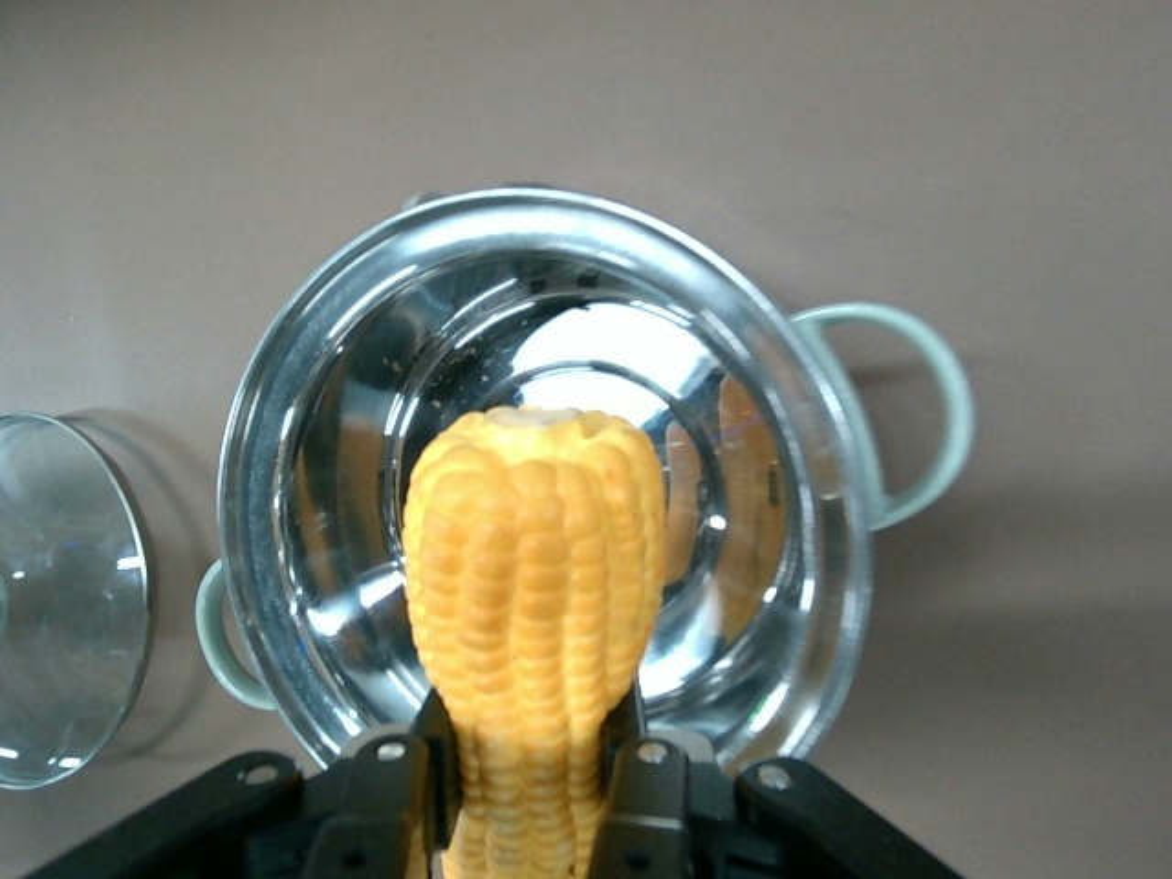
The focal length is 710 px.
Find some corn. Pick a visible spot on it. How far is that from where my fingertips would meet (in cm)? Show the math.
Where the fingertips would meet: pixel (544, 700), depth ~ 16.4 cm
Corn: pixel (537, 570), depth ~ 11.6 cm
Ahead = object depth - fingertip depth = 11.6 - 16.4 = -4.8 cm
Right of the fingertips ~ 0.2 cm
Down from the fingertips ~ -3.9 cm
Straight-line distance = sqrt(ahead**2 + right**2 + down**2) = sqrt((-4.8)**2 + 0.2**2 + (-3.9)**2) = 6.2 cm
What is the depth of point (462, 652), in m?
0.12
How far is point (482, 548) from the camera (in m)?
0.12
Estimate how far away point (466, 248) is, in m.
0.24
